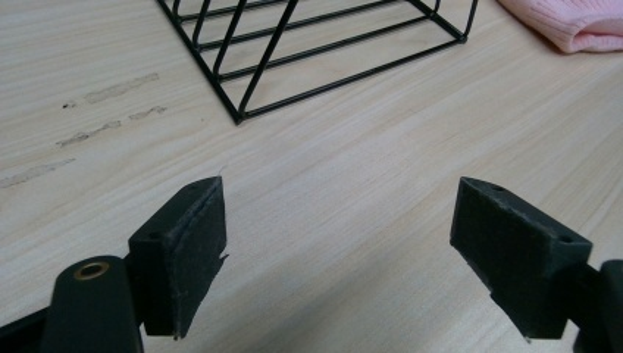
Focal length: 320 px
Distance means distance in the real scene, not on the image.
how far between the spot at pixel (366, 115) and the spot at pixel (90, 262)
Approx. 16.1 cm.
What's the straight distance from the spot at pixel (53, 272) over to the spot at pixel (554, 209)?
Approx. 24.3 cm.
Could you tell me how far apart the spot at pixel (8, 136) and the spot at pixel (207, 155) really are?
Approx. 9.4 cm.
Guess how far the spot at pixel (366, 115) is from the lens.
Approx. 19.4 cm.
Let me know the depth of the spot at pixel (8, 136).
Approx. 15.3 cm.
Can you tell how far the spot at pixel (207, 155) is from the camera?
Approx. 16.4 cm.
